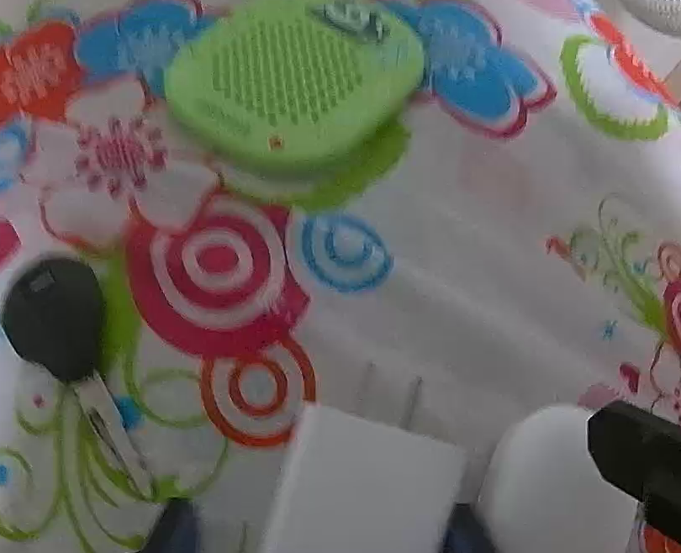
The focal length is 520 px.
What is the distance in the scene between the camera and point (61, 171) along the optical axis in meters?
0.150

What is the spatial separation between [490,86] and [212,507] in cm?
17.7

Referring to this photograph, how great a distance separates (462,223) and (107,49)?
148 mm

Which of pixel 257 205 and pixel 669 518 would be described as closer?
pixel 669 518

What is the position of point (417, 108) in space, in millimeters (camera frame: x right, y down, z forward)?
(27, -61, 177)

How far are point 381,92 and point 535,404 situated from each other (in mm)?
112

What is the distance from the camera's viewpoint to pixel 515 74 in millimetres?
195

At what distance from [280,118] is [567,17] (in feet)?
0.566

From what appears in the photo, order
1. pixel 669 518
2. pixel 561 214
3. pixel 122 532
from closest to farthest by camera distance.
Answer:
pixel 669 518
pixel 122 532
pixel 561 214

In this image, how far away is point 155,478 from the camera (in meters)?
0.118

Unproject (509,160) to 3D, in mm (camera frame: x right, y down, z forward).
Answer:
(59, -43, 174)

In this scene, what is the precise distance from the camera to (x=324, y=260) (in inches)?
5.83

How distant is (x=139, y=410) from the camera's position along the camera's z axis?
12.5 cm

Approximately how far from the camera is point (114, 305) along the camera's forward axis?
0.135 m

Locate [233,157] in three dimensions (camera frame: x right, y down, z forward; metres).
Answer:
(-0.033, -0.038, 0.158)

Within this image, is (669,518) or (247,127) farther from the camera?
(247,127)

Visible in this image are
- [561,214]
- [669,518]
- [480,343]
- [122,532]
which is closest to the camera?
[669,518]

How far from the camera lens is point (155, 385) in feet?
0.419

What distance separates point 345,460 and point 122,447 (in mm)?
60

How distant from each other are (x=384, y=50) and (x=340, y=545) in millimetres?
162

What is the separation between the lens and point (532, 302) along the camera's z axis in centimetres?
15.3

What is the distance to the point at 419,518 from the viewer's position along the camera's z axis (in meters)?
0.101
